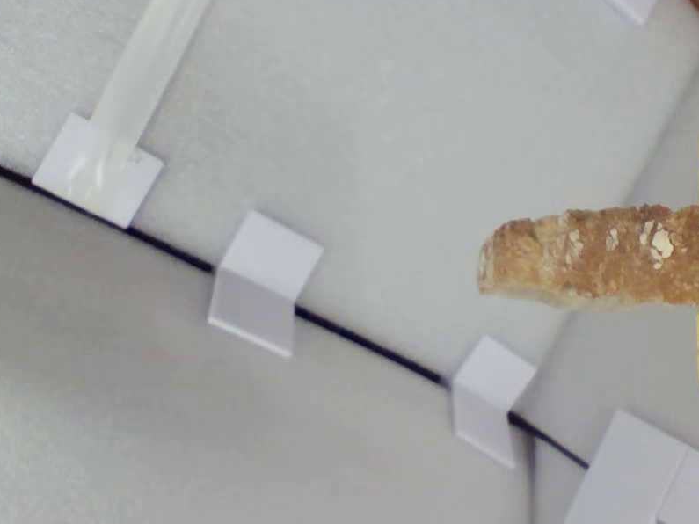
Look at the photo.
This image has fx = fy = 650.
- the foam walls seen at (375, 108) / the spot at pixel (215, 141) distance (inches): 5.6
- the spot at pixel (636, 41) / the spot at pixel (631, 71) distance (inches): 1.1
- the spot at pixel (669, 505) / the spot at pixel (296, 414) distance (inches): 11.7
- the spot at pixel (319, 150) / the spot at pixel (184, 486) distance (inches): 11.5
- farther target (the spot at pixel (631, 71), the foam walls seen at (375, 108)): spot at pixel (631, 71)
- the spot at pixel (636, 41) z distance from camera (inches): 25.6
